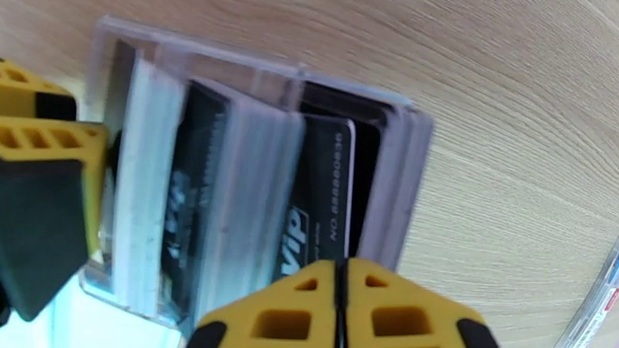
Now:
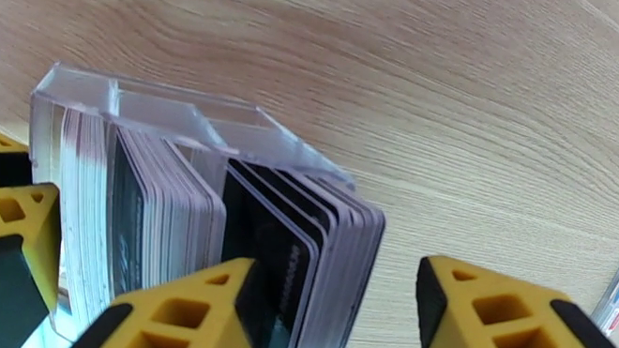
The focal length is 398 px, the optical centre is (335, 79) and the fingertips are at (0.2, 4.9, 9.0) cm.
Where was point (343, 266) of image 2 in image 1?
[400, 166]
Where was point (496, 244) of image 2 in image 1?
[504, 210]
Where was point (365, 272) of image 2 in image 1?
[416, 180]
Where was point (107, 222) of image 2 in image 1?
[170, 153]
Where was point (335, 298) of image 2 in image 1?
[392, 201]
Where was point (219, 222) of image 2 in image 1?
[296, 132]
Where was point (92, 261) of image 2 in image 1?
[148, 195]
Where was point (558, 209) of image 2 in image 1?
[557, 181]
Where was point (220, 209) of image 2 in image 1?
[298, 120]
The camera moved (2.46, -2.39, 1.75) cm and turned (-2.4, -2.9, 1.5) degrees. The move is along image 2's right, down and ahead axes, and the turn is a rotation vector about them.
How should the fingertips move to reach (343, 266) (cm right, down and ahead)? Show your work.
Same point in image 1: (400, 166)
Lens distortion: too large to triangulate
Depth by eye ≈ 8.4 cm
Right of the camera ≈ 0.2 cm
Down from the camera ≈ 4.3 cm
From the fingertips = (right, down, depth) - fingertips = (0.2, 4.3, 8.4) - (0.2, 4.9, 9.0) = (0.0, -0.6, -0.6) cm
Between the fingers? yes
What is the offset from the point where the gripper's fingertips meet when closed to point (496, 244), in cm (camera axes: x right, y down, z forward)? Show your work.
Same point in image 1: (504, 210)
Lens distortion: too large to triangulate
Depth by eye ≈ 18.7 cm
Right of the camera ≈ 8.7 cm
Down from the camera ≈ 8.9 cm
From the fingertips = (right, down, depth) - fingertips = (8.7, 8.9, 18.7) - (0.2, 4.9, 9.0) = (8.5, 4.0, 9.7) cm
Between the fingers? no
